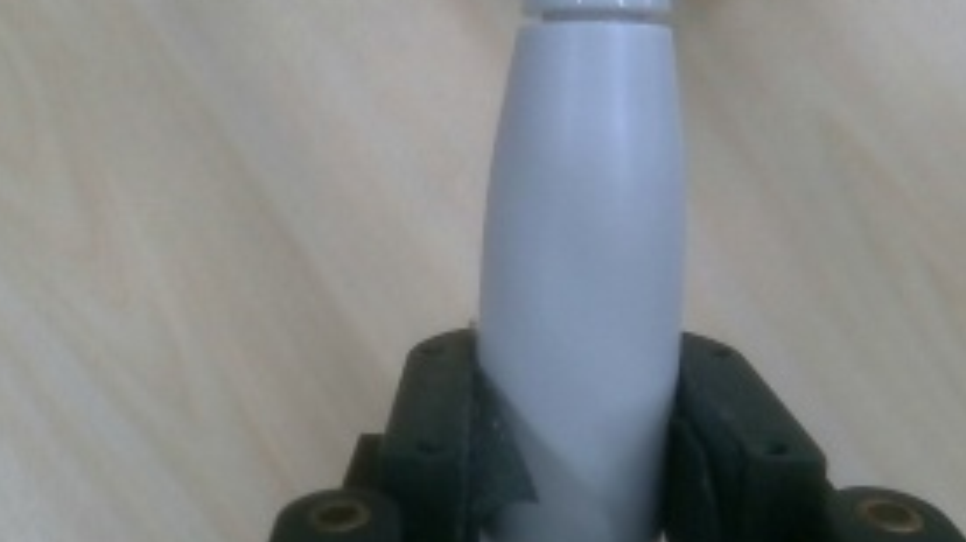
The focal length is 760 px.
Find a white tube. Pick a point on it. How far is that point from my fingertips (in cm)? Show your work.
Where the fingertips would meet: at (556, 383), depth ≈ 11.2 cm
White tube: at (582, 253), depth ≈ 8.2 cm
Forward = object depth - fingertip depth = 8.2 - 11.2 = -3.0 cm
Right of the fingertips ≈ 0.0 cm
Down from the fingertips ≈ -1.6 cm
Distance = √(forward² + right² + down²) = √((-3.0)² + 0.0² + (-1.6)²) = 3.4 cm
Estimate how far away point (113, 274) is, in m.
0.195
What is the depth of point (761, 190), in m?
0.217
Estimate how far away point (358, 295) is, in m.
0.201
